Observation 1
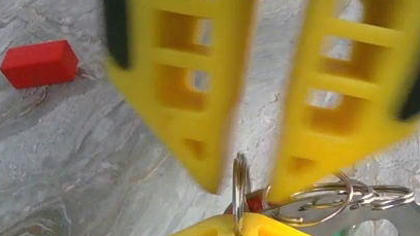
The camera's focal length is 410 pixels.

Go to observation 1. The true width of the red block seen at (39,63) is 4.0 centimeters.
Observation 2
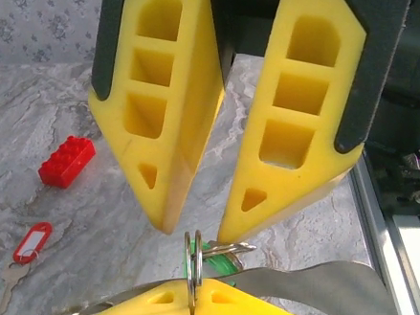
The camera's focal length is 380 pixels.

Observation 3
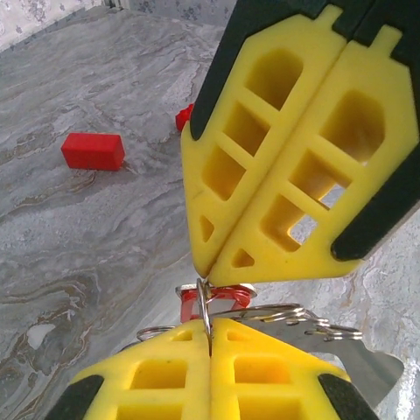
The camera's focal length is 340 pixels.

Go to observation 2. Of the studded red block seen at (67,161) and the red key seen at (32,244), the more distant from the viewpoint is the studded red block.
